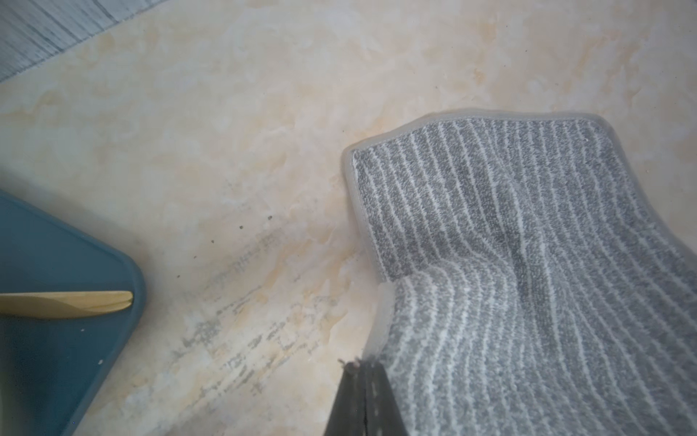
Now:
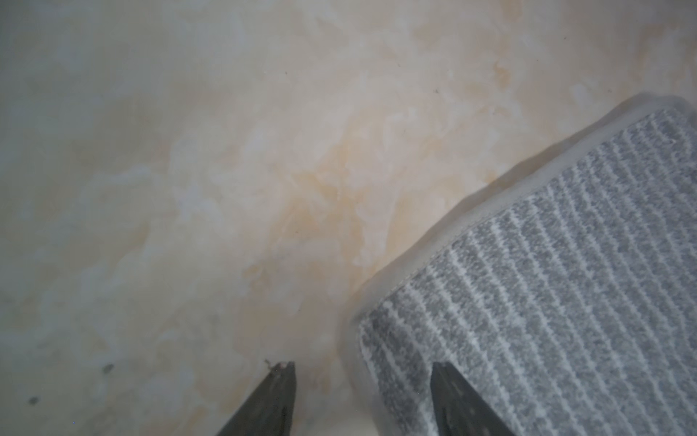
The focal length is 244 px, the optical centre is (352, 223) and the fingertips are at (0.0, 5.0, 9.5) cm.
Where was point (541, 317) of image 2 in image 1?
[457, 182]
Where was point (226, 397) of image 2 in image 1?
[321, 237]
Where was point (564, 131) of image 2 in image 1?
[518, 109]
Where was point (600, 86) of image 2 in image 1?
[550, 81]
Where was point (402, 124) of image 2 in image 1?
[415, 106]
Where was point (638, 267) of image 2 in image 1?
[524, 193]
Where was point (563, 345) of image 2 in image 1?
[467, 200]
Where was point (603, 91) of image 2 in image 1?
[552, 84]
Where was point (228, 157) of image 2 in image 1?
[322, 123]
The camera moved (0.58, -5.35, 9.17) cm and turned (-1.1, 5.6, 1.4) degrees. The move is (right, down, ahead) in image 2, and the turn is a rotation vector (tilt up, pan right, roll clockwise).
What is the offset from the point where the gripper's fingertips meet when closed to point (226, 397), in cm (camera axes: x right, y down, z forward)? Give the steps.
Match in image 1: (321, 237)
Lens distortion: small
Without the rotation = (321, 237) rotated by (1.1, -5.6, -1.4) degrees = (297, 234)
Disparity in y = 234 - 397 = -163 px
Pixels from centre = 234 - 223 = 11 px
Depth = (focal length * move down - pixels from centre * move ahead) / disparity = (244 * (-5.35) - 11 * 9.17) / (-163) = (-1305.4 - 100.87) / (-163) = -1406.27 / (-163) = 8.6 cm
Right of the camera ~ -4.5 cm
Down from the camera ~ 5.8 cm
Offset = (right, down, depth) - fingertips = (-4.5, 5.8, 8.6) - (0.0, 5.0, 9.5) = (-4.5, 0.8, -0.9) cm
Is that point where the fingertips would close? maybe
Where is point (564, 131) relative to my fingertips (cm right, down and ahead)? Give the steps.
Match in image 1: (518, 109)
Lens distortion: small
Without the rotation = (518, 109) rotated by (1.1, -5.6, -1.4) degrees = (484, 106)
Disparity in x = 484 - 564 = -80 px
Pixels from centre = 484 - 352 = 132 px
Depth = (focal length * move right - pixels from centre * move ahead) / disparity = (244 * 0.58 - 132 * 9.17) / (-80) = (141.52 - 1210.44) / (-80) = -1068.92 / (-80) = 13.4 cm
Right of the camera ~ 11.7 cm
Down from the camera ~ -4.8 cm
Offset = (right, down, depth) - fingertips = (11.7, -4.8, 13.4) - (0.0, 5.0, 9.5) = (11.7, -9.8, 3.9) cm
Is that point where the fingertips would close? no
